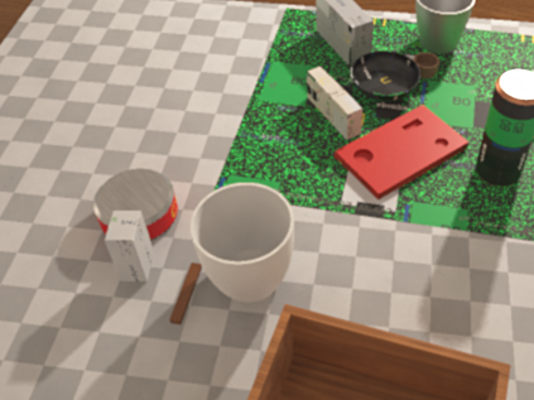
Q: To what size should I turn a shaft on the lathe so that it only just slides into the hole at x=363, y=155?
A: 2.3 cm
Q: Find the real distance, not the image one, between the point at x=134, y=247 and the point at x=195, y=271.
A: 7.2 cm
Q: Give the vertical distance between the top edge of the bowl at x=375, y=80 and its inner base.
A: 2.1 cm
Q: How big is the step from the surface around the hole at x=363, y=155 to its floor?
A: 0.7 cm
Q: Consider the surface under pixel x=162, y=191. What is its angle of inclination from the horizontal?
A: 1 degree
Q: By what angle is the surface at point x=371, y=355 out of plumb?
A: 0 degrees
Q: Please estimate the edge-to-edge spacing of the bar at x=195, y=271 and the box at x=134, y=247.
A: 3.9 cm
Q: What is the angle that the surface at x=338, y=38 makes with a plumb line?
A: 0 degrees
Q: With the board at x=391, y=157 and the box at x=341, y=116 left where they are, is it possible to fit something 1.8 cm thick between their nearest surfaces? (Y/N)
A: N
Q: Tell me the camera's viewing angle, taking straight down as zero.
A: 40 degrees
